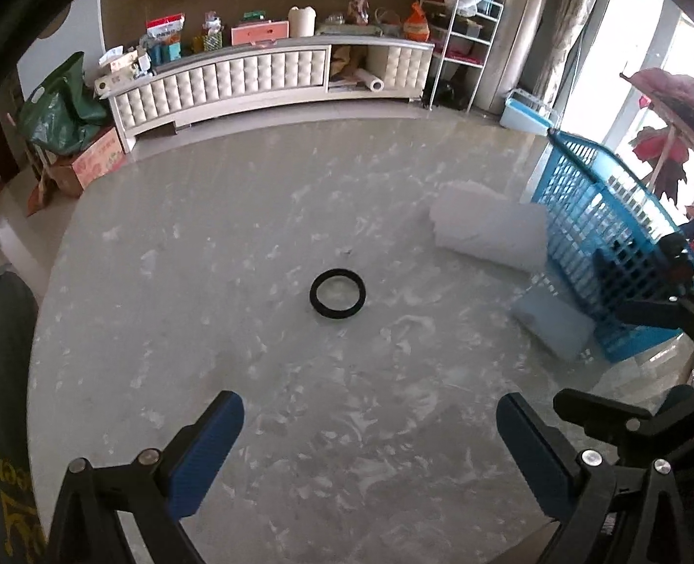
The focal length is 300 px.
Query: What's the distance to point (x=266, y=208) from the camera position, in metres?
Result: Its depth is about 0.305 m.
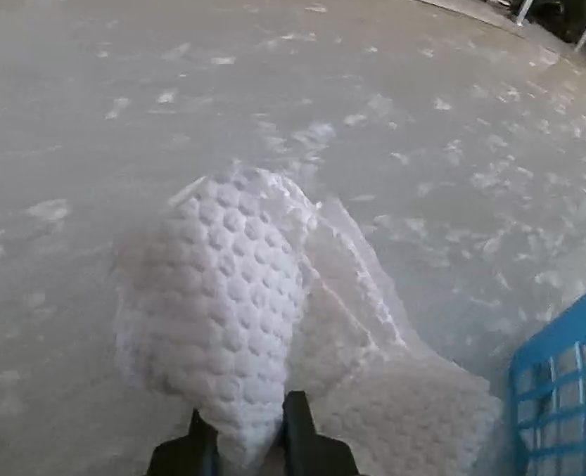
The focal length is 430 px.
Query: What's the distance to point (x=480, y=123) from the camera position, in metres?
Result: Its depth is about 0.210 m.
